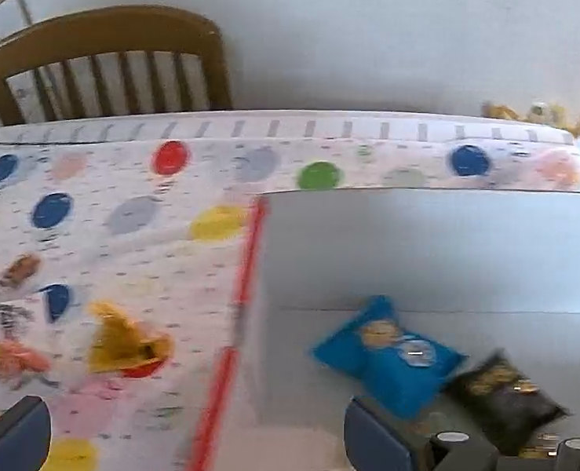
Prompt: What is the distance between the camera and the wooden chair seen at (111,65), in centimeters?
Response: 93.0 cm

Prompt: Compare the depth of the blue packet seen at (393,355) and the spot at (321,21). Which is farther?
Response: the spot at (321,21)

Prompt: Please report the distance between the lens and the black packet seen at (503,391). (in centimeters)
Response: 31.5 cm

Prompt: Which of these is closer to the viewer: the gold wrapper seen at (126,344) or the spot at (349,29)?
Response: the gold wrapper seen at (126,344)

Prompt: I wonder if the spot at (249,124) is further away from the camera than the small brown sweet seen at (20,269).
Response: yes

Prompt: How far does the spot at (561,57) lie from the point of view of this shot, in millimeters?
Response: 1131 mm

